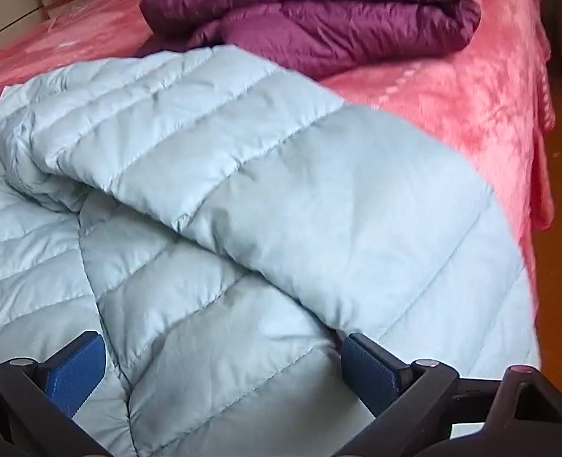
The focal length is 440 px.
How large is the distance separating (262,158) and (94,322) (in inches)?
4.38

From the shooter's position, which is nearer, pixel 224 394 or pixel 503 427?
pixel 503 427

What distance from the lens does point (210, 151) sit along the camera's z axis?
8.38 inches

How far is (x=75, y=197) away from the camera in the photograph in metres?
0.259

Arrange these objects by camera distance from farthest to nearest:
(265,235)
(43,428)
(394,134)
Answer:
(394,134)
(265,235)
(43,428)

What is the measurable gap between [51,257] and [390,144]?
19.5 cm

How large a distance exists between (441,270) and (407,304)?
0.099ft

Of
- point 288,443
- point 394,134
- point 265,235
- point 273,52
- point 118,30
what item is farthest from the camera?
point 118,30

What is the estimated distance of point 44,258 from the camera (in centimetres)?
22.8

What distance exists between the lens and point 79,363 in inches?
4.12

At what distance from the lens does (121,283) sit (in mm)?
198

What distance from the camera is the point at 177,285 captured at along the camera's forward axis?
0.183 m

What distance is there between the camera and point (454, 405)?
0.281 ft

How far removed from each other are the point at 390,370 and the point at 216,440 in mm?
79

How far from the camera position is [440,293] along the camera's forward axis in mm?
185

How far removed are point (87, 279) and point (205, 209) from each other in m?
0.074

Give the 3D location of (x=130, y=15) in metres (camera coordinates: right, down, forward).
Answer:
(-0.255, -0.379, 0.675)

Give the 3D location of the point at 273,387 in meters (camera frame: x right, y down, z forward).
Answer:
(-0.002, 0.057, 0.151)

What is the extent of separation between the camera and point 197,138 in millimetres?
220

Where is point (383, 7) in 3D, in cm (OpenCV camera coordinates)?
(8.6, -17.7, 31.8)

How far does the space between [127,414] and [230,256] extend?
0.262 feet

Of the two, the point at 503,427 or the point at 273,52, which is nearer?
the point at 503,427

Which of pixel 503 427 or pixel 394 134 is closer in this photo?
pixel 503 427
